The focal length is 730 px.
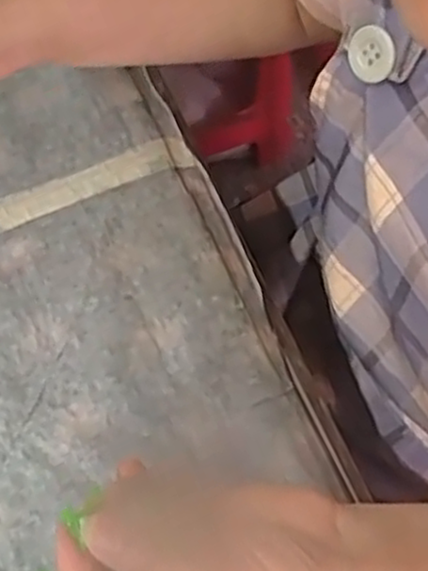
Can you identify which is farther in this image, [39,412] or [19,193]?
[19,193]

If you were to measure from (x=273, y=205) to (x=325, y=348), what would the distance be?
0.120m

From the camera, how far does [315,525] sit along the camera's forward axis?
0.300 metres

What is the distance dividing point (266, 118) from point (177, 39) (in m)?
0.785

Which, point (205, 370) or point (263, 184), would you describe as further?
point (263, 184)

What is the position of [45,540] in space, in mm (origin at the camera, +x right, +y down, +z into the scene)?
(-79, 117, 353)

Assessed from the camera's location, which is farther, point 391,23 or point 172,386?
point 172,386

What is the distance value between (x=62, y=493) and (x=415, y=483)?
219 mm

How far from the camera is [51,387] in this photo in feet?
1.239

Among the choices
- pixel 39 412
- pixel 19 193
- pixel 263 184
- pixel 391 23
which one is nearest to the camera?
pixel 391 23

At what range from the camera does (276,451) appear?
1.207ft

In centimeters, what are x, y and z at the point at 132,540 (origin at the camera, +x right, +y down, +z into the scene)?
(-2.9, 8.8, 26.7)

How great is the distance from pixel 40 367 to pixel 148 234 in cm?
9.2

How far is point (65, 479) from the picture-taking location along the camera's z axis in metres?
0.363

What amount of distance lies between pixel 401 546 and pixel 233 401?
106 mm

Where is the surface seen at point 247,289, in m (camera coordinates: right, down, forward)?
(0.018, 0.002, 0.406)

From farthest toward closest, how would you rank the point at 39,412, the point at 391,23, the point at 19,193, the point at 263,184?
1. the point at 263,184
2. the point at 19,193
3. the point at 39,412
4. the point at 391,23

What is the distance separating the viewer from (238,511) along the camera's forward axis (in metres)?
0.293

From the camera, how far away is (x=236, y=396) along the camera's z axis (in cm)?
37.7

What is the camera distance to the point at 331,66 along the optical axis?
13.23 inches

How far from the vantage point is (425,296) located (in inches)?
12.28

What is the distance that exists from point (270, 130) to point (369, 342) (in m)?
0.846

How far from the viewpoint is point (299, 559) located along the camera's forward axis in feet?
0.926
